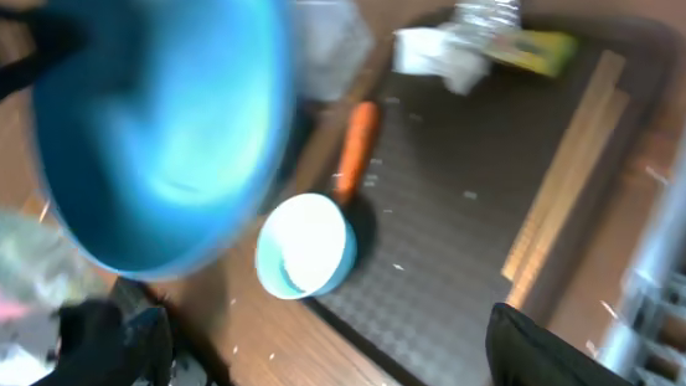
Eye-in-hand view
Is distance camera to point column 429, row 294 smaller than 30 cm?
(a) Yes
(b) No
(b)

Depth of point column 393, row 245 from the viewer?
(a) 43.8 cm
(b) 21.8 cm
(a)

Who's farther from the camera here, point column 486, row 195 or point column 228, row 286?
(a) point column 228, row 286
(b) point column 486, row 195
(a)

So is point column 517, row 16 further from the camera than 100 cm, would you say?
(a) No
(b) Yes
(a)

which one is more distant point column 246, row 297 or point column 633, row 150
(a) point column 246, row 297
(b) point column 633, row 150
(a)

